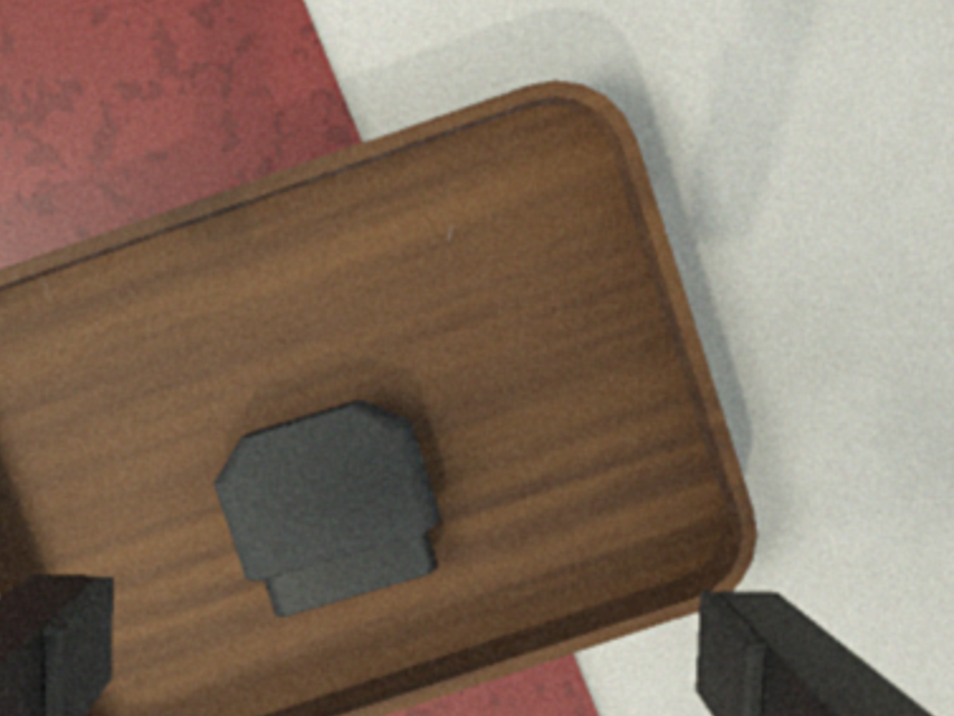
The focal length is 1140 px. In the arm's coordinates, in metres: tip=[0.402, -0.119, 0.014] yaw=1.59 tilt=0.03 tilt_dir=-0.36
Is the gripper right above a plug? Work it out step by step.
Plug: at (330, 507)
Spot straight below the gripper: (412, 531)
Error right in the image ~ -0.014 m
Error up in the image ~ 0.003 m
Image right, in the arm's axes = (cos(yaw), sin(yaw)) = (cos(1.59), sin(1.59)) = (-0.019, 1.000)
Image up, in the arm's axes = (-sin(yaw), cos(yaw)) = (-1.000, -0.019)
Move = error right * image right + error up * image up = -0.014 * (-0.019, 1.000) + 0.003 * (-1.000, -0.019) = (-0.003, -0.014) m
Target = tip + move = (0.402, -0.119) + (-0.003, -0.014) = (0.399, -0.133) m
Length of the move = sqrt((-0.003)**2 + (-0.014)**2) = 0.014 m
Lined up (within 0.02 m)? 0.014 < 0.02, so yes
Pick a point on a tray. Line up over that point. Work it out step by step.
Tray: at (309, 309)
Spot straight below the gripper: (412, 531)
Error right in the image ~ -0.019 m
Error up in the image ~ 0.036 m
Image right, in the arm's axes = (cos(yaw), sin(yaw)) = (cos(1.59), sin(1.59)) = (-0.019, 1.000)
Image up, in the arm's axes = (-sin(yaw), cos(yaw)) = (-1.000, -0.019)
Move = error right * image right + error up * image up = -0.019 * (-0.019, 1.000) + 0.036 * (-1.000, -0.019) = (-0.036, -0.020) m
Target = tip + move = (0.402, -0.119) + (-0.036, -0.020) = (0.366, -0.139) m
Length of the move = sqrt((-0.036)**2 + (-0.020)**2) = 0.041 m
Lined up before the move (within 0.02 m)? 0.041 >= 0.02, so no
